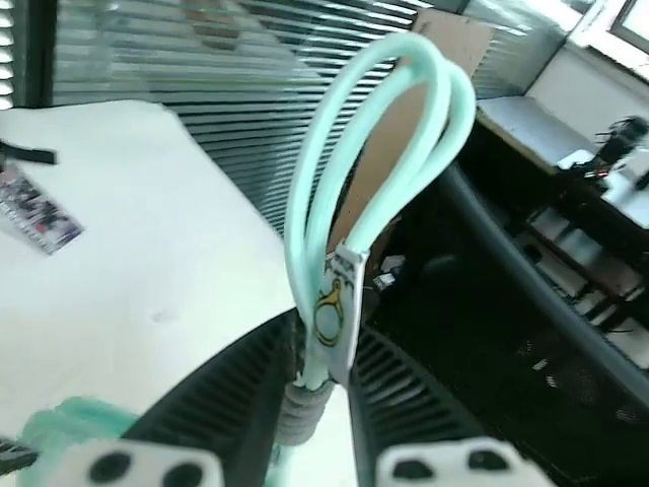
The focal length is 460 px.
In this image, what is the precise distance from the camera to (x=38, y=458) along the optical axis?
0.601ft

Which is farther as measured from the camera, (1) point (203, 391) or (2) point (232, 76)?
(2) point (232, 76)

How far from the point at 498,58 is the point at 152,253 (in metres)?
1.168

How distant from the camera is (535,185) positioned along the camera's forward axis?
133.3cm

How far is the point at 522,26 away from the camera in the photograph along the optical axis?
128.2cm

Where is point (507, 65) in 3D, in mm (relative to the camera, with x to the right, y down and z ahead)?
(523, -537, 1383)

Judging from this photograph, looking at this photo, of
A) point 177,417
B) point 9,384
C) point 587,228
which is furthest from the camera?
point 587,228

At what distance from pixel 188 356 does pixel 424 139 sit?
0.405 m

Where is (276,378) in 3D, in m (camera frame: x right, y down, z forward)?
(-0.013, 0.031, 0.105)

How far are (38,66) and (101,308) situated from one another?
1.174 ft

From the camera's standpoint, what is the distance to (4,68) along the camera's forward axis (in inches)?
22.34

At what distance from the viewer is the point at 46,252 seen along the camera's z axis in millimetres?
465

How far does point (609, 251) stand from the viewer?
116.9cm

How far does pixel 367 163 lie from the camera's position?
111.8 centimetres

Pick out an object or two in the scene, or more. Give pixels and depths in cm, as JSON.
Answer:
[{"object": "small card", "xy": [35, 218], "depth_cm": 46.9}]

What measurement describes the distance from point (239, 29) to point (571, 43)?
1.266 meters

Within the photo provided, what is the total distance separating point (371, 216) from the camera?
11.2 centimetres
